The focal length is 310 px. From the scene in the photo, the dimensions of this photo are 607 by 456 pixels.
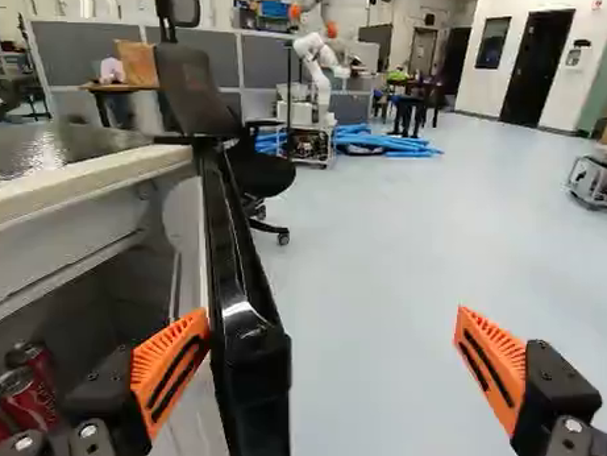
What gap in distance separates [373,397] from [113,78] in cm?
311.7

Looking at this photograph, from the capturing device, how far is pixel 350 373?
1040 millimetres

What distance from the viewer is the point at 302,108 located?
3194 mm

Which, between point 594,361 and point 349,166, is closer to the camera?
point 594,361

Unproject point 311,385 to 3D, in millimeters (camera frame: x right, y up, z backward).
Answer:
(26, -517, -1002)

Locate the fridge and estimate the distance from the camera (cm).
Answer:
(45, 197), 35.2 cm

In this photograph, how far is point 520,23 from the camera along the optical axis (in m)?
6.03

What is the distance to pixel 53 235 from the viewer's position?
0.45 metres

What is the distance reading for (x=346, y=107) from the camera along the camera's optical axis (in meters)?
4.03

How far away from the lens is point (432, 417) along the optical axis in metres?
0.90

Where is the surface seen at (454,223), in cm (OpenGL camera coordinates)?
(108.1, 3.2, -216.0)

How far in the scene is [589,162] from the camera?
249.5cm

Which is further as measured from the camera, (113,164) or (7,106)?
(7,106)

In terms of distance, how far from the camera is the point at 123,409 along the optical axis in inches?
4.43

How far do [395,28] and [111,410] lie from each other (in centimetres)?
912.0

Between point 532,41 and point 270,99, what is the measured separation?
5.66m

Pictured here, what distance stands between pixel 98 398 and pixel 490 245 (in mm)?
2160

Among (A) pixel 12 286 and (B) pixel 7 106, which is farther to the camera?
(B) pixel 7 106
